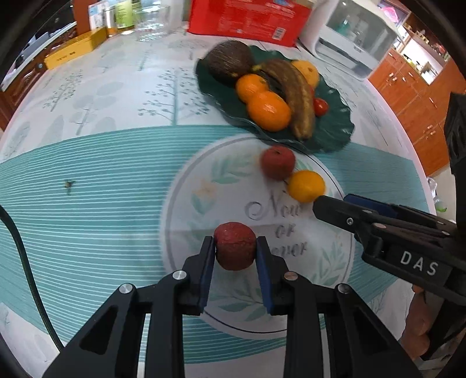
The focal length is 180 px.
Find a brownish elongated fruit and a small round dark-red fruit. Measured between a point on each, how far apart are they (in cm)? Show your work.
Brownish elongated fruit: at (298, 95), depth ≈ 16.9 cm
Small round dark-red fruit: at (277, 159), depth ≈ 15.1 cm
Difference in the image plane ≈ 8.9 cm
Depth difference = 16.9 − 15.1 = 1.8 cm
Distance = √(difference in the image plane² + depth difference²) = √(8.9² + 1.8²) = 9.1 cm
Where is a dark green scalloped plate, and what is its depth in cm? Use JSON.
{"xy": [334, 129], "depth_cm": 21.0}
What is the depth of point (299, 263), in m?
0.149
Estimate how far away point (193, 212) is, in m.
0.147
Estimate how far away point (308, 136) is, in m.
0.173
